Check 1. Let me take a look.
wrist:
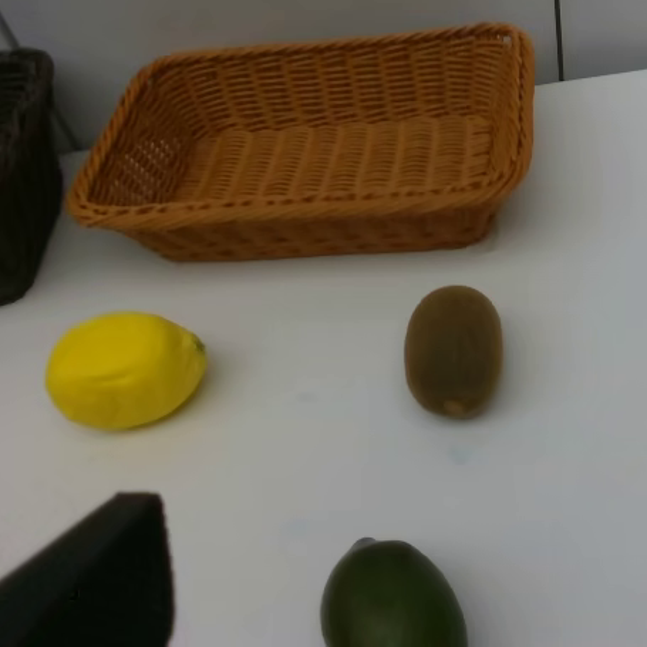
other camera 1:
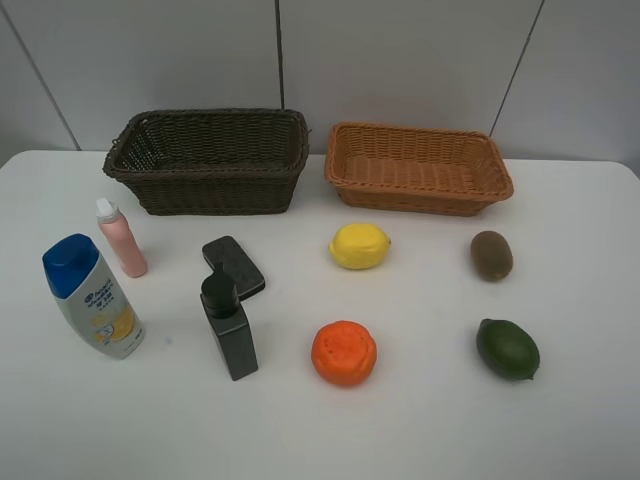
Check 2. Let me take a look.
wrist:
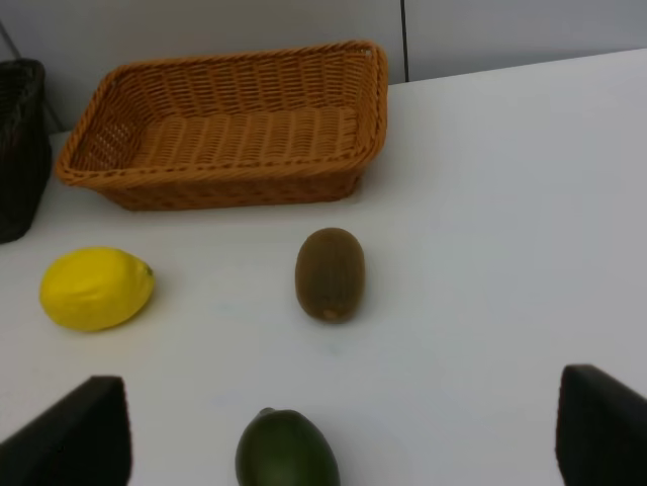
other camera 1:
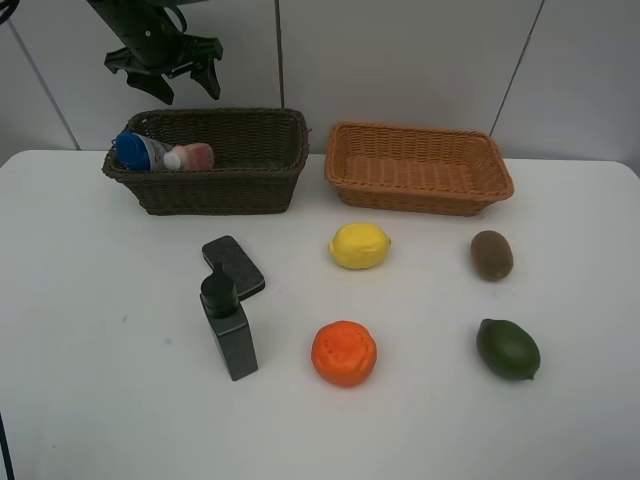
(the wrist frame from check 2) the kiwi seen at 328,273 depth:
0.443 metres
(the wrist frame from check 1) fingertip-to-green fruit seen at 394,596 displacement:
left: 0.022 metres, down: 0.162 metres, forward: 0.175 metres
